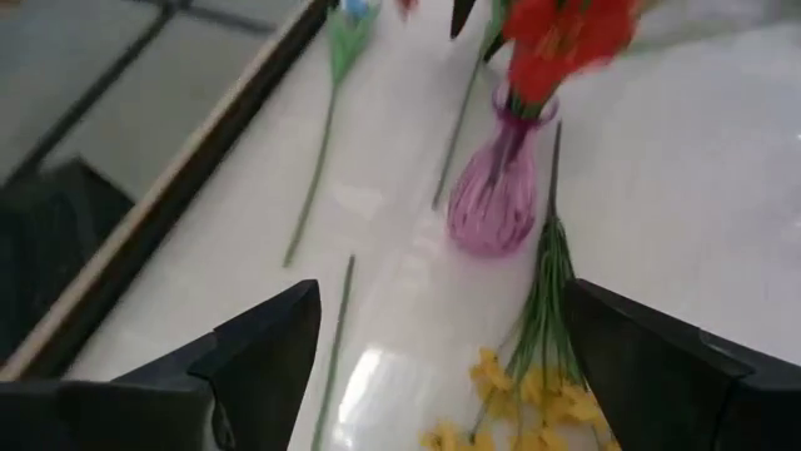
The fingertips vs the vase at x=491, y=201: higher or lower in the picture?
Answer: lower
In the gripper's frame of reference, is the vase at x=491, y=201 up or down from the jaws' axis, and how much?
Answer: down by 0.9 inches
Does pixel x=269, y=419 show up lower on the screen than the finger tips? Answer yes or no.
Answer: yes
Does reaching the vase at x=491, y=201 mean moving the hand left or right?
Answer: right
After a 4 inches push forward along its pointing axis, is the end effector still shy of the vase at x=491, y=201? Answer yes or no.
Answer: yes
